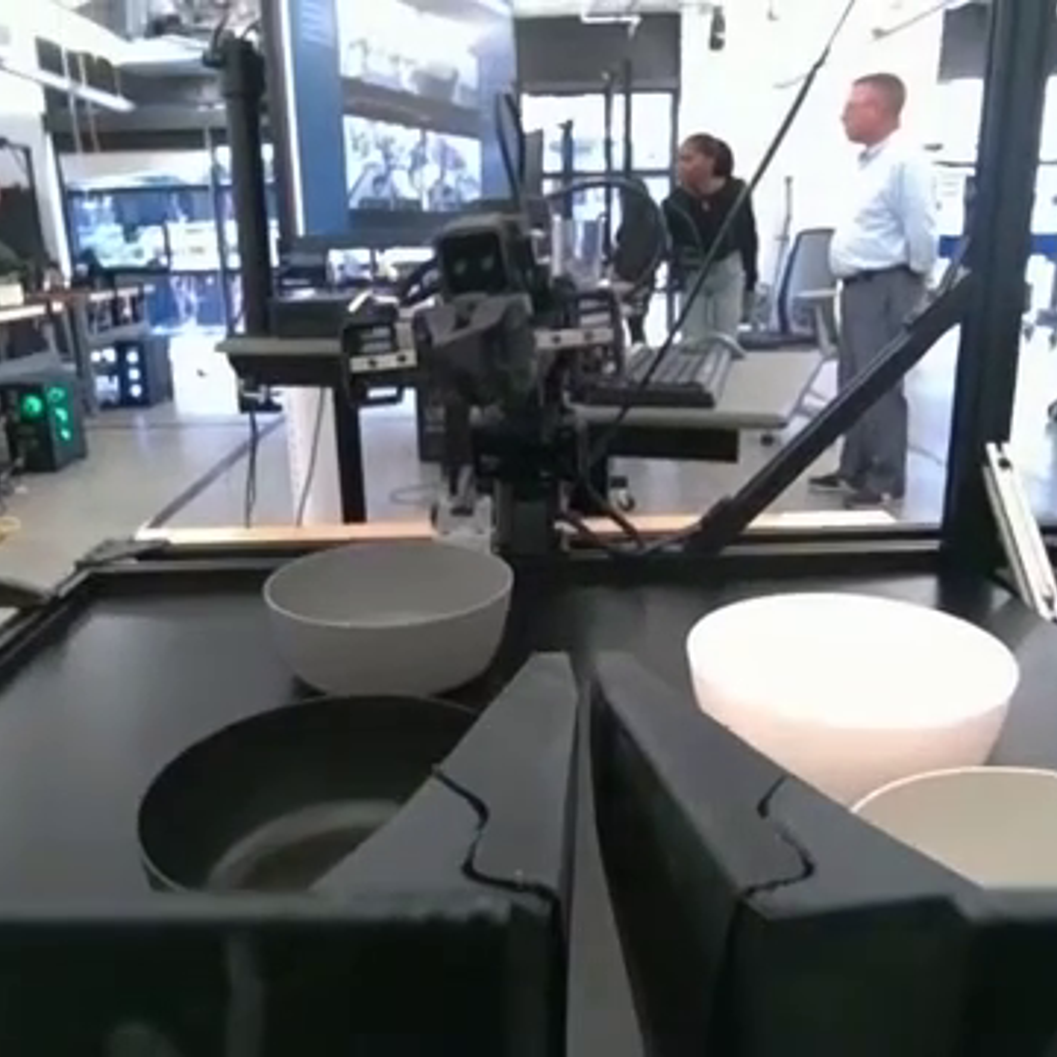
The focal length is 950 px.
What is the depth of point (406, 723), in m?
0.460
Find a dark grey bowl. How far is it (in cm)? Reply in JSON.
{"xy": [394, 585], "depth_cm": 69.0}
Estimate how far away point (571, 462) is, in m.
0.783
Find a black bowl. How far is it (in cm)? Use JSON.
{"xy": [277, 794], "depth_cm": 44.9}
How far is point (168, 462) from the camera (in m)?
5.081
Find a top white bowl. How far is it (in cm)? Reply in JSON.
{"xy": [858, 685], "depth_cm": 52.5}
